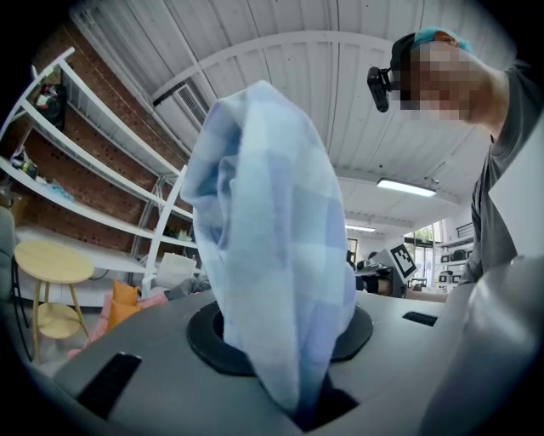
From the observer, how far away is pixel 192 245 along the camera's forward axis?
5.990 ft

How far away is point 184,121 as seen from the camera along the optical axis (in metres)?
1.360

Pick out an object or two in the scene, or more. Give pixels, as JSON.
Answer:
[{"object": "cloth", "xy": [270, 231]}]

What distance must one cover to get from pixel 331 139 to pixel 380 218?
3.353 meters

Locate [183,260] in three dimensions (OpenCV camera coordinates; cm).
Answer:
(-122.6, 57.4, 147.9)

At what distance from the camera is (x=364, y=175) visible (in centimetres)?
193.9

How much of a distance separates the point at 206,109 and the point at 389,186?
120.37 inches

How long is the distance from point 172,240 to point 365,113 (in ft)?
9.638

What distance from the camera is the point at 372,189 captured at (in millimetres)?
2377

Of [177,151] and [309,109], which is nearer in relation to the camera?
[309,109]

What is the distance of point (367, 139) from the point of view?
1400 mm

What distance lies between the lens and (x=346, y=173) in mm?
2029

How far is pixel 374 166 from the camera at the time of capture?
1.789 m

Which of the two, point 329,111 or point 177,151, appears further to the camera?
point 177,151

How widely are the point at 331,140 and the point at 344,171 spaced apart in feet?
2.165

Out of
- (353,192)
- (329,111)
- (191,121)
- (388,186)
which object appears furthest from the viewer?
(353,192)

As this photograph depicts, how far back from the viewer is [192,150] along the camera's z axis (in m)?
1.975

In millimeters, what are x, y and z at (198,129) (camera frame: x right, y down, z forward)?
(-1149, -1350, 1561)
